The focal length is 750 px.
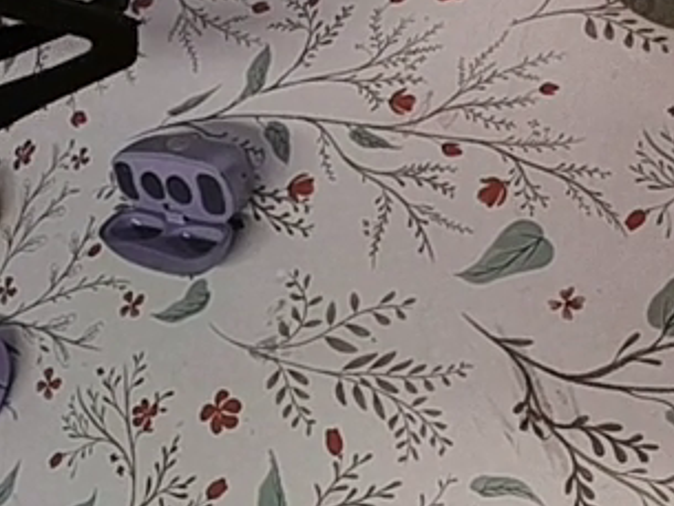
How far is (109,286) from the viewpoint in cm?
32.2

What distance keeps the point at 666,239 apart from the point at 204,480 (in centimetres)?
18.7

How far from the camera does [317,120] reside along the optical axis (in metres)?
0.311

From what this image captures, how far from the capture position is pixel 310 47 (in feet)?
1.072

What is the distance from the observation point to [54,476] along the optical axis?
0.296 meters

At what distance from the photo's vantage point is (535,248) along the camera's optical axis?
10.04 inches

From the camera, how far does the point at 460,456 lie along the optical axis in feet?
0.784

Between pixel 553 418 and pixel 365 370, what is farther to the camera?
pixel 365 370

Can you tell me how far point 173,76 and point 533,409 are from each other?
22.9 centimetres

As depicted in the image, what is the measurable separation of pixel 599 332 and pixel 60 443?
223mm

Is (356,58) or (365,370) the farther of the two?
(356,58)

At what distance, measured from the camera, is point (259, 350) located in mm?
281

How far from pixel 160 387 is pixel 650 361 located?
0.608 feet

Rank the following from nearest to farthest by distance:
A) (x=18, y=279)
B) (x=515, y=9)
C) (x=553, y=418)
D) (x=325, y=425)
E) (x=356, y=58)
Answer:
(x=553, y=418) < (x=325, y=425) < (x=515, y=9) < (x=356, y=58) < (x=18, y=279)

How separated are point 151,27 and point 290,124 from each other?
11.6 centimetres

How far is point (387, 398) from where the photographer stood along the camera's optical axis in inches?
10.07

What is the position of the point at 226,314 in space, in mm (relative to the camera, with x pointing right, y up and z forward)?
(-43, -24, 293)

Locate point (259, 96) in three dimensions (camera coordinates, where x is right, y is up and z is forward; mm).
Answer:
(-33, 69, 328)

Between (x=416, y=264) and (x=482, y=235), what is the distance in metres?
0.026

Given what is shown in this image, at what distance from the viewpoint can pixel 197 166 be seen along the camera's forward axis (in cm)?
28.3

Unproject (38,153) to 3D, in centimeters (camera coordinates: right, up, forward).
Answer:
(-15.6, 5.5, 37.6)

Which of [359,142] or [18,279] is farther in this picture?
[18,279]

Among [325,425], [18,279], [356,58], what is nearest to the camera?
[325,425]
